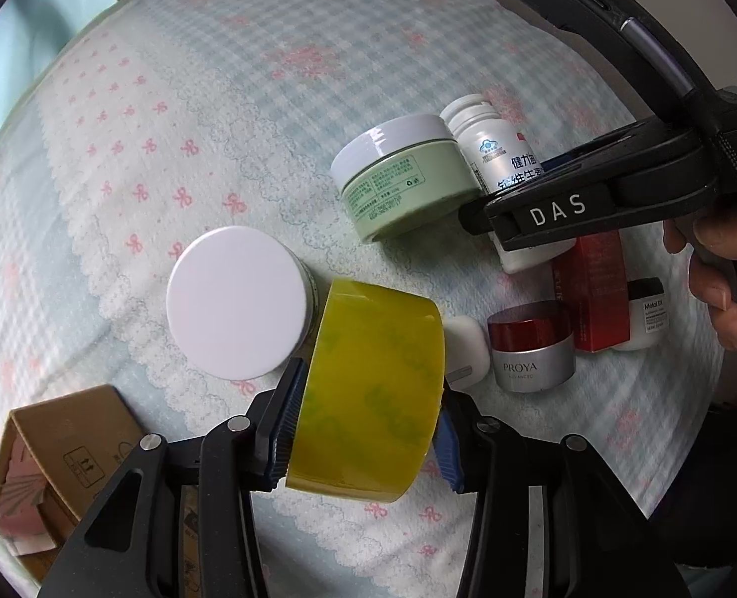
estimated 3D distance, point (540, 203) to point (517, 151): 8.2 centimeters.
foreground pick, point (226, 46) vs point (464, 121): Point (464, 121).
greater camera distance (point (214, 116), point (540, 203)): Point (214, 116).
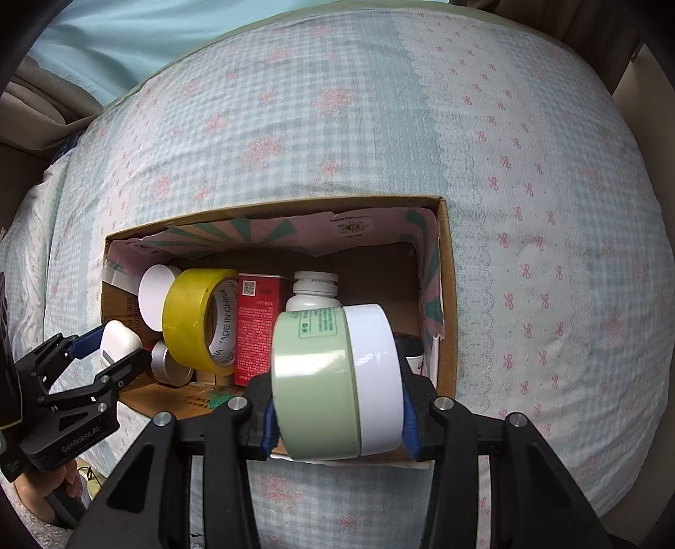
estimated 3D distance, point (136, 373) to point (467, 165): 34.4 centimeters.
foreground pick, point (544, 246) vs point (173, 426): Point (173, 426).
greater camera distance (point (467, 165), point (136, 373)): Point (467, 165).
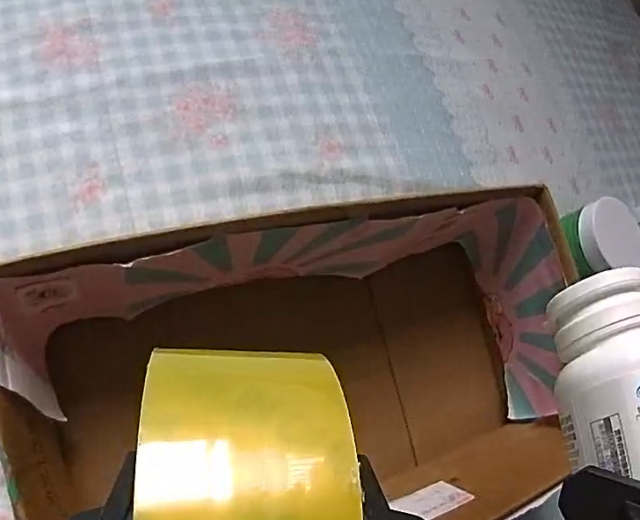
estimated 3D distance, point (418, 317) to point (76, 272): 23.1 centimeters.
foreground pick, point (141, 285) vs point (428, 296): Point (141, 285).
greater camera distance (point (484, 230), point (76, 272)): Point (484, 230).
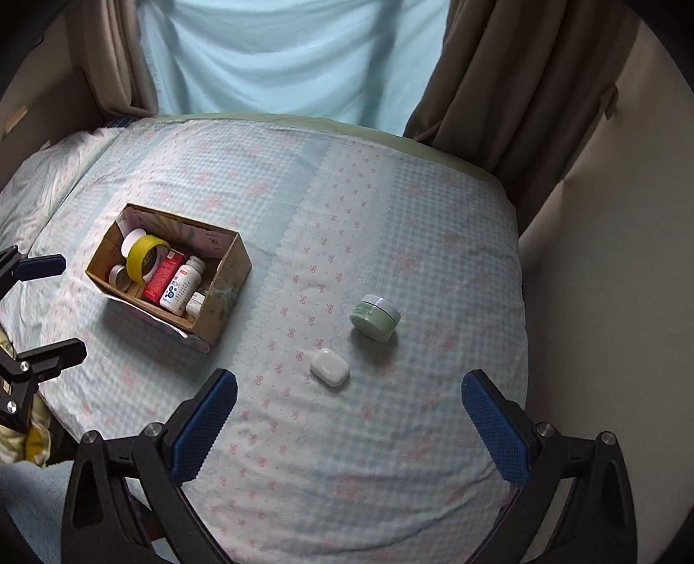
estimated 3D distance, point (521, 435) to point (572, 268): 65.3 centimeters.
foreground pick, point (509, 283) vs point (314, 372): Point (314, 372).
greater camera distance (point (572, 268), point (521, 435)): Point (572, 268).
